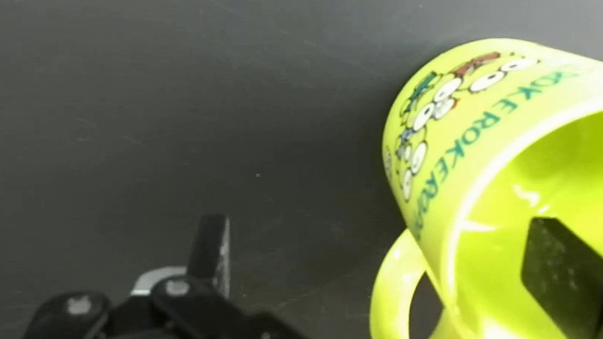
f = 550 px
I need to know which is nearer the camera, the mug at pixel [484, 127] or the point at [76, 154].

the mug at pixel [484, 127]

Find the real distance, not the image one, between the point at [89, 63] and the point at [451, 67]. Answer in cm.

13.8 centimetres

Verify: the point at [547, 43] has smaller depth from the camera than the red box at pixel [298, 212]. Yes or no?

no red box in this image

